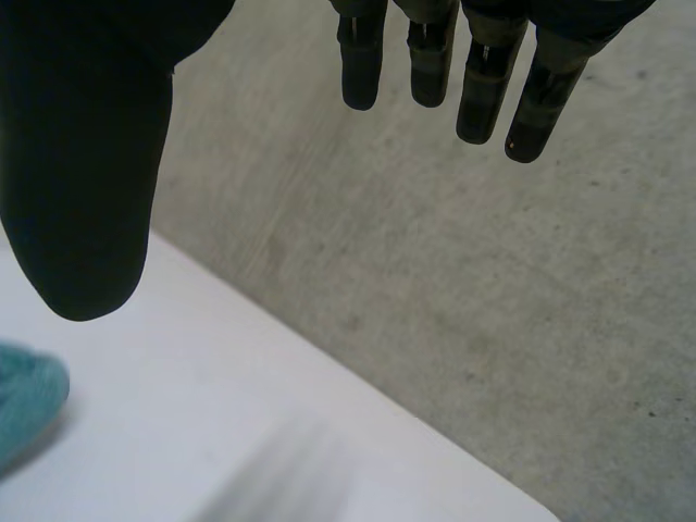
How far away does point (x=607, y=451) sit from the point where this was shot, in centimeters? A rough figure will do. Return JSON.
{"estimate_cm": 63}
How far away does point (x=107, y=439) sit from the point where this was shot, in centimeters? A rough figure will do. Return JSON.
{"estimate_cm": 37}
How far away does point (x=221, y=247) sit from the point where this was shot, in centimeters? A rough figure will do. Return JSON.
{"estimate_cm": 77}
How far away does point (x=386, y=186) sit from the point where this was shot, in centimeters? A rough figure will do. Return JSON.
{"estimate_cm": 68}
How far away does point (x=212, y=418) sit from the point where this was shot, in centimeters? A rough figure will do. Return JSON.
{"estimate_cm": 46}
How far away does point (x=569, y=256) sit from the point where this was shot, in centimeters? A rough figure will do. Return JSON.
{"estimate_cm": 62}
